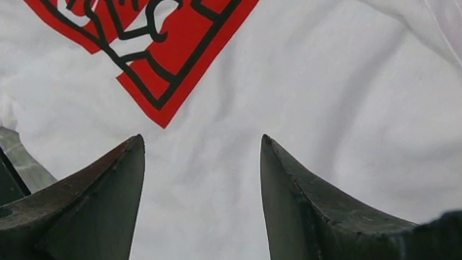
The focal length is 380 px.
In the pointing direction, the distance still to close between the jaws and the white t-shirt at (177, 30) is 6.2 inches.
In the photo, the white t-shirt at (177, 30) is found to the left of the gripper.
